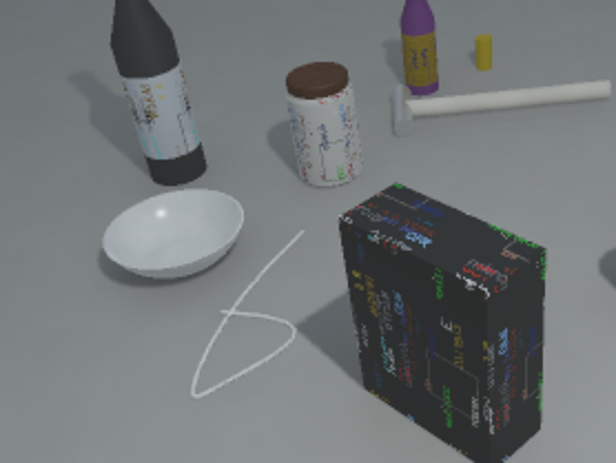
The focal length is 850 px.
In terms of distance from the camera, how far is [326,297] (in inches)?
35.69

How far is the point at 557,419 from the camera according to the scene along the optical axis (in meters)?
0.71

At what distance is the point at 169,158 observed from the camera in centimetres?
113.4

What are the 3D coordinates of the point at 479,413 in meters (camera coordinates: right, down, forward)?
(0.134, 0.141, 0.648)

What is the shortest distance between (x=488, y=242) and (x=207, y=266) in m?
0.42

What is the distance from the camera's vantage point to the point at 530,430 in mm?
695

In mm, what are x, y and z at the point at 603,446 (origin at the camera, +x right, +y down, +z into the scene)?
(246, 178, 681)

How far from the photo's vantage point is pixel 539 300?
62.4cm

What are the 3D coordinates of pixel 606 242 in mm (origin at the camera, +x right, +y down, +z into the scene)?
(325, 12, 912)

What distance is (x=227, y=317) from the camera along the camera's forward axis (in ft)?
2.95

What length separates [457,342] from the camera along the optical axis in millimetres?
627

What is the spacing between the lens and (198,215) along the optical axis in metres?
1.05

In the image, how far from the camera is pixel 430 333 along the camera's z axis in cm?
65.0
